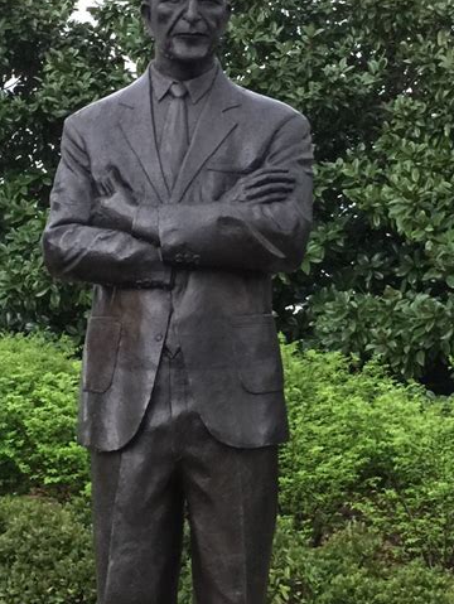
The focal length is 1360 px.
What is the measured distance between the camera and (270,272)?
4.19m

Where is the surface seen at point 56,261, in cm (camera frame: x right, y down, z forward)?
(-51, -12, 409)

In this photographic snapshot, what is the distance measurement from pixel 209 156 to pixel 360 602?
3.39m

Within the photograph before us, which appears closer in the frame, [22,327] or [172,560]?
[172,560]

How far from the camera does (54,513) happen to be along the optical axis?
7830 mm

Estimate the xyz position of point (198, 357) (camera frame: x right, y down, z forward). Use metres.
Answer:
(-0.08, 0.16, 4.02)

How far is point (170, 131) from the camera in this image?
417 cm

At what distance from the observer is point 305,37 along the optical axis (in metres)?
13.0

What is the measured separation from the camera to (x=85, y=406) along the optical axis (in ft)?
13.7

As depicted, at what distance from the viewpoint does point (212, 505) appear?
4.09 meters

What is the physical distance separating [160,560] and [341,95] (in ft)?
30.5

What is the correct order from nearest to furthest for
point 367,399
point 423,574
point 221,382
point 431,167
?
point 221,382 < point 423,574 < point 367,399 < point 431,167

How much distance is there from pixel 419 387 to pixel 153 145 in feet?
23.1

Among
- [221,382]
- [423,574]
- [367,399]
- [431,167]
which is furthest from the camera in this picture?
[431,167]

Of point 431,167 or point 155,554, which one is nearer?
point 155,554

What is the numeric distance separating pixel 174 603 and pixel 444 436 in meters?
4.41

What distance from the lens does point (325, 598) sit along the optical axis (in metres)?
6.78

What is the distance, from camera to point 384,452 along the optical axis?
8.79 metres

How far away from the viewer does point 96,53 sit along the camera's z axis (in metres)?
14.1

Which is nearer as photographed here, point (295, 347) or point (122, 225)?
point (122, 225)

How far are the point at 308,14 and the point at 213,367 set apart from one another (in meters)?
10.2

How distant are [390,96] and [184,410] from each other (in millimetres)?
10029

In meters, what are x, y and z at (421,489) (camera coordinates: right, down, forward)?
(1.16, 1.11, 8.07)
